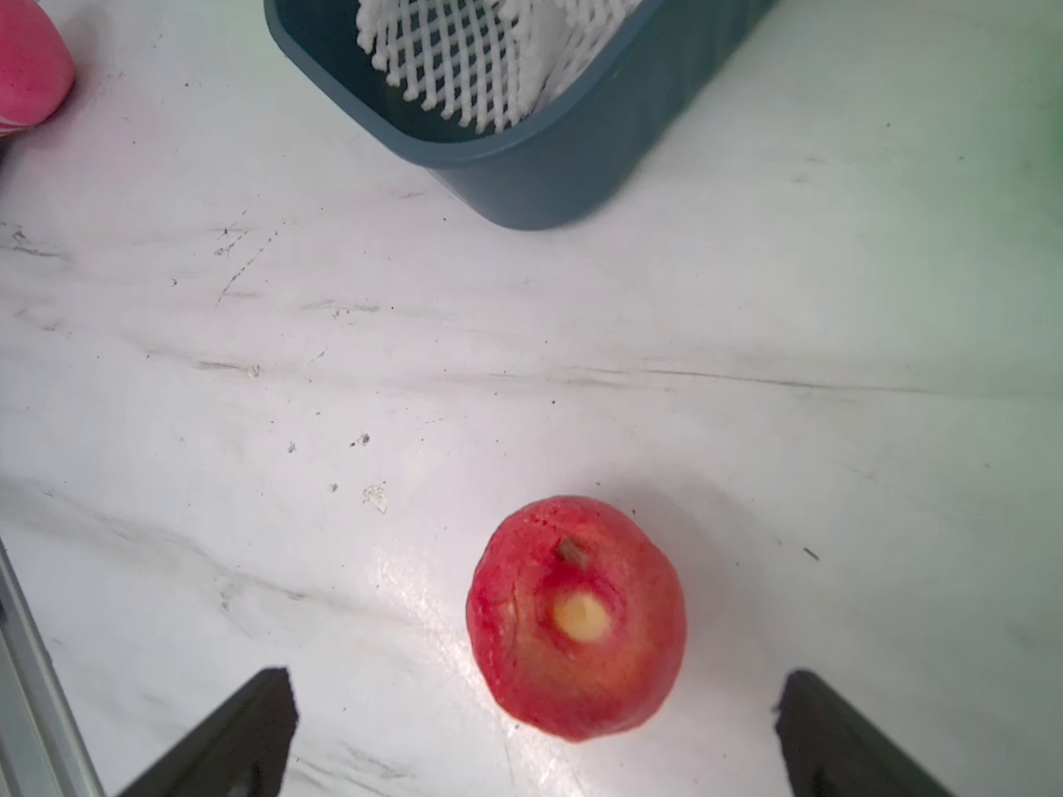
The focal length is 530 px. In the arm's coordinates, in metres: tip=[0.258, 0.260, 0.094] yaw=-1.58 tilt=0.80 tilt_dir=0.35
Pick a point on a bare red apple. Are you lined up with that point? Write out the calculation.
Bare red apple: at (575, 598)
Spot straight below the gripper: (570, 689)
Gap right in the image ≈ 0.002 m
Gap up in the image ≈ 0.017 m
Image right, in the arm's axes = (cos(yaw), sin(yaw)) = (cos(-1.58), sin(-1.58)) = (-0.009, -1.000)
Image up, in the arm's axes = (-sin(yaw), cos(yaw)) = (1.000, -0.009)
Move = gap right × image right + gap up × image up = 0.002 × (-0.009, -1.000) + 0.017 × (1.000, -0.009) = (0.017, -0.002) m
Target = tip + move = (0.258, 0.260) + (0.017, -0.002) = (0.275, 0.258) m
Distance to move = √(0.017² + (-0.002)²) = 0.017 m
Lined up (within 0.02 m)? 0.017 < 0.02, so yes
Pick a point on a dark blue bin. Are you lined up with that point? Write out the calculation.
Dark blue bin: at (544, 171)
Spot straight below the gripper: (570, 689)
Gap right in the image ≈ -0.010 m
Gap up in the image ≈ 0.136 m
Image right, in the arm's axes = (cos(yaw), sin(yaw)) = (cos(-1.58), sin(-1.58)) = (-0.009, -1.000)
Image up, in the arm's axes = (-sin(yaw), cos(yaw)) = (1.000, -0.009)
Move = gap right × image right + gap up × image up = -0.010 × (-0.009, -1.000) + 0.136 × (1.000, -0.009) = (0.136, 0.009) m
Target = tip + move = (0.258, 0.260) + (0.136, 0.009) = (0.394, 0.269) m
Distance to move = √(0.136² + 0.009²) = 0.136 m
Lined up (within 0.02 m)? 0.136 ≥ 0.02, so no
